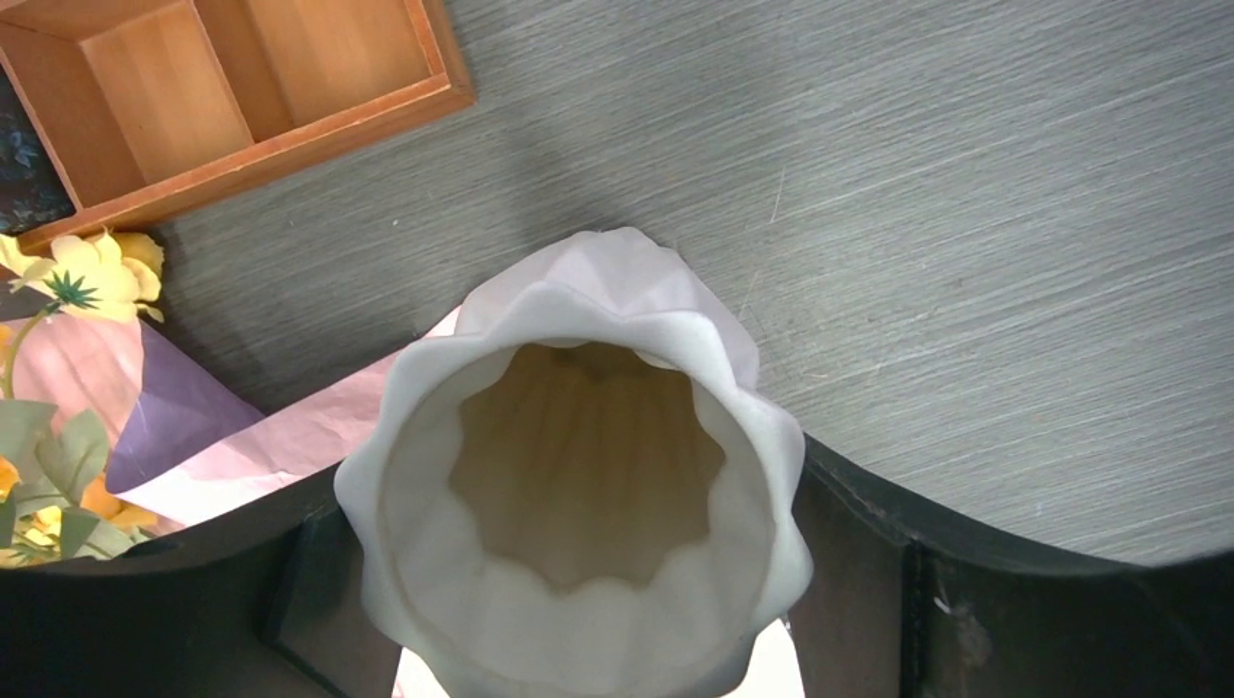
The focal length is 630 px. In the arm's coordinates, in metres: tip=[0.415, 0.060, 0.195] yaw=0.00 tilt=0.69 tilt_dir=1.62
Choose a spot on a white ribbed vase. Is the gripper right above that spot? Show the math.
White ribbed vase: at (582, 480)
Going straight down, the gripper lands at: (617, 326)
Offset right in the picture ≈ -0.002 m
Offset up in the picture ≈ -0.008 m
Picture right, in the arm's axes = (cos(yaw), sin(yaw)) = (cos(0.00), sin(0.00)) = (1.000, 0.000)
Picture up, in the arm's axes = (-sin(yaw), cos(yaw)) = (0.000, 1.000)
Move = offset right × picture right + offset up × picture up = -0.002 × (1.000, 0.000) + (-0.008) × (0.000, 1.000) = (-0.002, -0.008) m
New position = tip + move = (0.415, 0.060) + (-0.002, -0.008) = (0.413, 0.052) m
Length of the move = √((-0.002)² + (-0.008)²) = 0.008 m
Lined up (within 0.02 m)? 0.008 < 0.02, so yes
